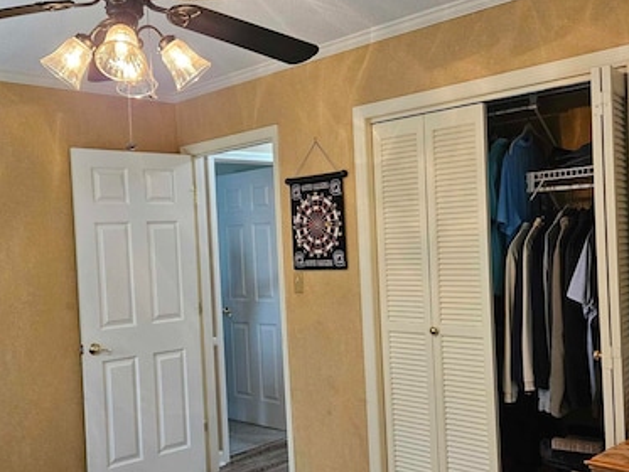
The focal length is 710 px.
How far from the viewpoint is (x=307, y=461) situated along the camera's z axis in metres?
3.87

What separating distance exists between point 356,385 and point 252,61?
1803mm

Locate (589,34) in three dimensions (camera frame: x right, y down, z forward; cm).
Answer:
(106, -78, 282)

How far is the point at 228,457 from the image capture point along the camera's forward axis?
15.5 ft

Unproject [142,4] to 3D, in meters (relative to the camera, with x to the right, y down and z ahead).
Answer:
(-0.45, -0.60, 1.86)

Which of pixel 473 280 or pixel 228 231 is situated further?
pixel 228 231

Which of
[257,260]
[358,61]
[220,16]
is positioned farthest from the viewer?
[257,260]

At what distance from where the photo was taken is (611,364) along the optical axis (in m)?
2.52

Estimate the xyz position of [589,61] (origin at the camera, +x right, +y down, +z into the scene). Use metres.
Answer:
(1.06, -0.67, 2.81)

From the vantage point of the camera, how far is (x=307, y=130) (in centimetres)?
381

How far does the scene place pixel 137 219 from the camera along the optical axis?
4177mm

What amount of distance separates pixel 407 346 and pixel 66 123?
2.26 meters

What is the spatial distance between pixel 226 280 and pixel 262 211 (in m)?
0.75

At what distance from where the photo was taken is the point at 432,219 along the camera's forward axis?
327cm

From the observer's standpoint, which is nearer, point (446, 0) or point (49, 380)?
point (446, 0)

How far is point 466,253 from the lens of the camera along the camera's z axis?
124 inches

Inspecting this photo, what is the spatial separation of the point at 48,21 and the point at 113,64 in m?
1.36

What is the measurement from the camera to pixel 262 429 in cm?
565

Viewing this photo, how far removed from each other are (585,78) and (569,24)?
0.23 m

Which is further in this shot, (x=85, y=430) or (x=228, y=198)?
(x=228, y=198)

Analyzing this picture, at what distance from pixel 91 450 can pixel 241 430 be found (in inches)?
73.8

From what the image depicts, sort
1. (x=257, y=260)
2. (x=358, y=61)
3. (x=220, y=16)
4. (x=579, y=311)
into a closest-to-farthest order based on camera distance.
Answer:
(x=220, y=16), (x=579, y=311), (x=358, y=61), (x=257, y=260)

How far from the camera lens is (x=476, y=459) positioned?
10.3ft
